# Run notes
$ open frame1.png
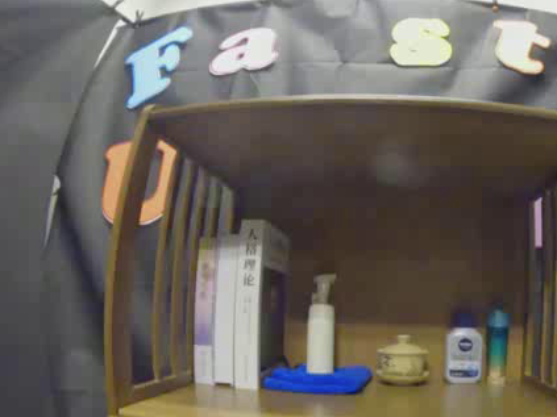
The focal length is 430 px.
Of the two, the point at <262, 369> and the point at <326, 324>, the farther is the point at <326, 324>.
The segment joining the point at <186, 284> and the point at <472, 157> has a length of 47.4 cm.
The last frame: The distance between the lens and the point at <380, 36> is 110.2 cm.
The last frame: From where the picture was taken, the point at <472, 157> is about 53.0 cm away.
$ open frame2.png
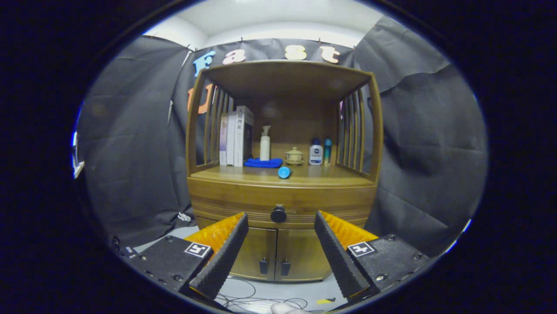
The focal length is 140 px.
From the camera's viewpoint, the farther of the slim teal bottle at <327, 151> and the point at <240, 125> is the slim teal bottle at <327, 151>.
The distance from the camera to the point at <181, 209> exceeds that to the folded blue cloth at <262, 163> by 35.5 cm.
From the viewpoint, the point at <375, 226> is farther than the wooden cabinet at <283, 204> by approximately 35.2 cm.
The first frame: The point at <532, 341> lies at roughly 56.5 cm from the camera.
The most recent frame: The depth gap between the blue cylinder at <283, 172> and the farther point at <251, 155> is 27.9 cm.
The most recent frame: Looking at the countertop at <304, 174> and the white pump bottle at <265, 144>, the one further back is the white pump bottle.
